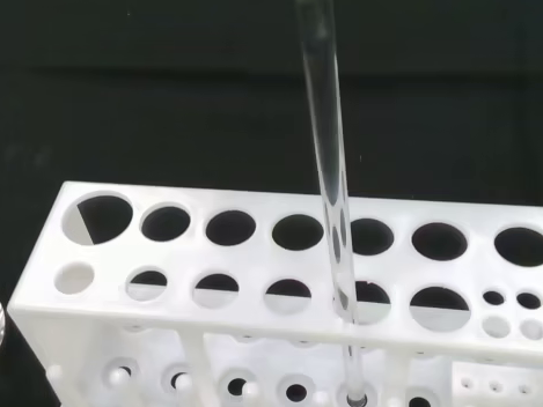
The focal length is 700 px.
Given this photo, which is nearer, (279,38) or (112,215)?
(112,215)

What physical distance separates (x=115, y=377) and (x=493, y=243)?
0.158m

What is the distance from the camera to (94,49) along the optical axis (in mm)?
541

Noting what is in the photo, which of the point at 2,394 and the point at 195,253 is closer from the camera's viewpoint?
the point at 195,253

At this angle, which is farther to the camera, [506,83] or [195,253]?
[506,83]

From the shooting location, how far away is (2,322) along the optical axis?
0.370 m

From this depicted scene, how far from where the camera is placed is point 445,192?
0.418 m

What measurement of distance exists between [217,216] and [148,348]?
0.304 ft

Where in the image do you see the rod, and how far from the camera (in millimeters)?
(328,180), 202 millimeters

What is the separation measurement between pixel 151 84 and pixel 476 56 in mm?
228

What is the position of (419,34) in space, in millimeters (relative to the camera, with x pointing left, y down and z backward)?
(-107, -122, -520)

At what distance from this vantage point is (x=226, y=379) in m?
0.341

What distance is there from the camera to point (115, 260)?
0.289 metres

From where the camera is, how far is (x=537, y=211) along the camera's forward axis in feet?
0.952

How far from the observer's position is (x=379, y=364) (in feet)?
1.110

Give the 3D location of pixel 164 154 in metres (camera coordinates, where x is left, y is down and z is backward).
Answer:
(0.069, -0.032, -0.458)

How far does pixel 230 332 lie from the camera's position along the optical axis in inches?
10.53

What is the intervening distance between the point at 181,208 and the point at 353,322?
0.095m

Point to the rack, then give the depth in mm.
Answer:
(318, 332), 259 mm
